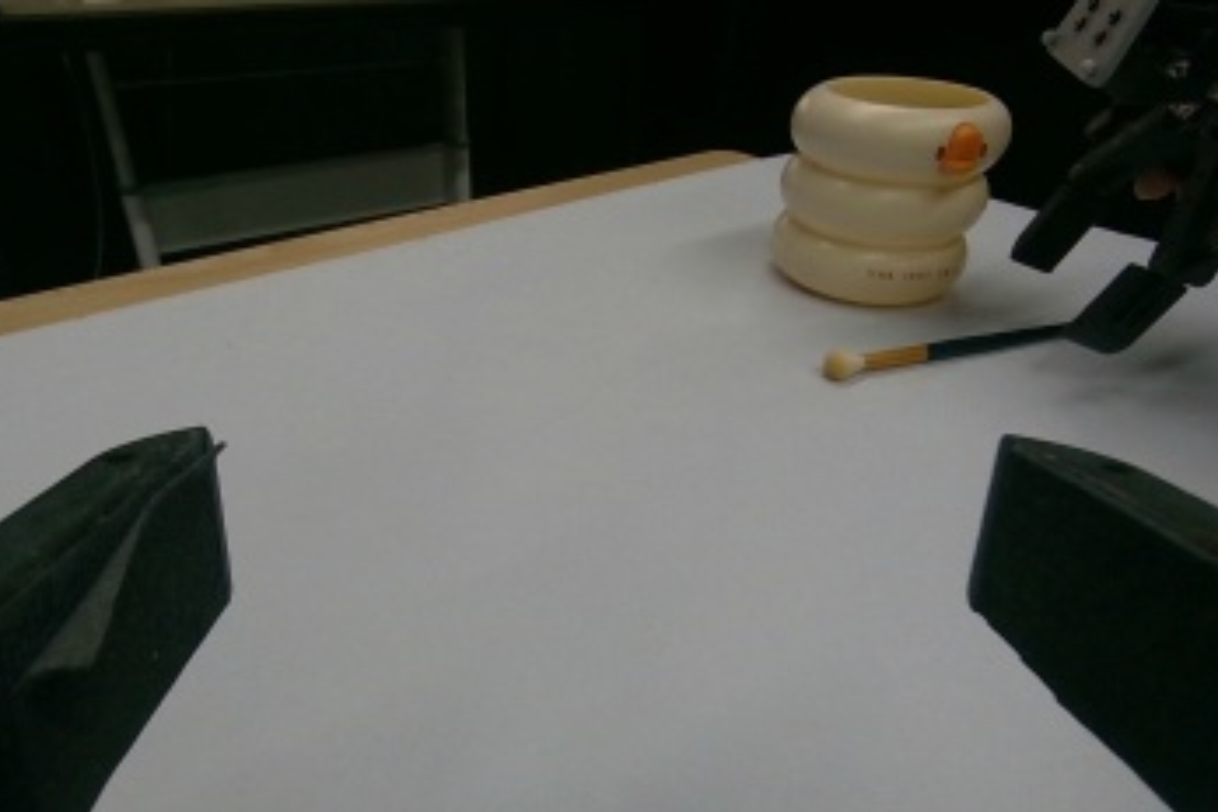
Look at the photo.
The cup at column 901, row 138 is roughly 9.8 centimeters across.
